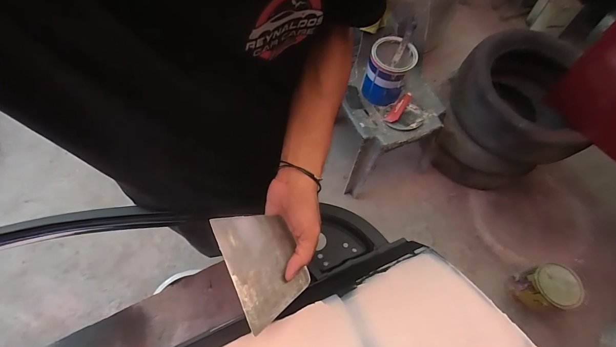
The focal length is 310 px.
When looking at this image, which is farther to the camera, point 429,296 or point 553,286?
point 553,286

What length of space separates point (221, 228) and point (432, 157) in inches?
51.42

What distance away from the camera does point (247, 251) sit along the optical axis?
395 millimetres

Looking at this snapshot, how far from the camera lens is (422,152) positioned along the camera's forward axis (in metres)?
1.538

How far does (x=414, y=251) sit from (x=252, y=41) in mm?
357

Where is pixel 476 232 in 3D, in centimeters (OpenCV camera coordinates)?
(79.1, 27.6, 146.1)

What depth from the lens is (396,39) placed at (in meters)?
1.177

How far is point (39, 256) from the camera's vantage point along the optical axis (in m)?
1.296

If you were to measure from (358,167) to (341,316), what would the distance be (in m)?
1.000

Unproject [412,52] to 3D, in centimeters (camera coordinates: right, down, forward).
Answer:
(38.4, -44.4, 114.4)

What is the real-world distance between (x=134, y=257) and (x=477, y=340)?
1334 mm

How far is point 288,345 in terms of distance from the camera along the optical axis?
1.261 ft

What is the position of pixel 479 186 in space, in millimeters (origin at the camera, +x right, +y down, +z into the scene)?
(805, 59, 1460)

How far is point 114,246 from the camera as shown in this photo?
1.329 m

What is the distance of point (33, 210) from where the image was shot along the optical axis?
146.7cm

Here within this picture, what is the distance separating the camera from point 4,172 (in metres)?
1.496

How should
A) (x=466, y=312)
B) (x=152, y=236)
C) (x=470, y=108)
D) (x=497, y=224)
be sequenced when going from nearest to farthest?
(x=466, y=312)
(x=470, y=108)
(x=152, y=236)
(x=497, y=224)

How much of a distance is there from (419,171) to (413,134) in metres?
0.400

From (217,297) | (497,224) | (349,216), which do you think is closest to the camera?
(349,216)

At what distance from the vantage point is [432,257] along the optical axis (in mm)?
439

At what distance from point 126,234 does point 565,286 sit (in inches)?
69.47

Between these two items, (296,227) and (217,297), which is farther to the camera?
(217,297)
